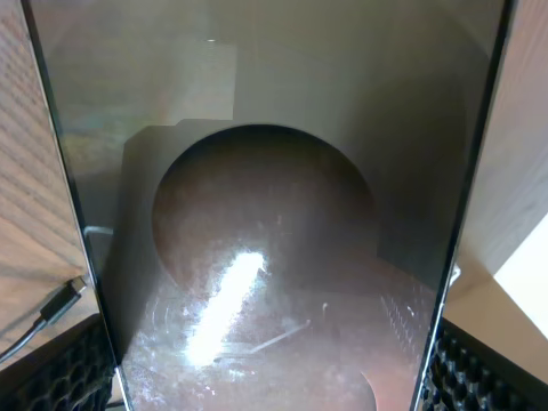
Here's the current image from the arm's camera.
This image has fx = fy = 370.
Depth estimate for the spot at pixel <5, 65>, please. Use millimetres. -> 117 millimetres
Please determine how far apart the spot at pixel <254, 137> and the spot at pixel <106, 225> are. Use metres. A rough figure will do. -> 0.04 metres
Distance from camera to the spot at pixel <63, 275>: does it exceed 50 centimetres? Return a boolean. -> False
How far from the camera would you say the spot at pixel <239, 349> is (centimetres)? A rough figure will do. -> 9 centimetres
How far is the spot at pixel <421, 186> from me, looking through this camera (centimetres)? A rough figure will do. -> 7 centimetres
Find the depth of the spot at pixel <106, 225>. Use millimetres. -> 75 millimetres
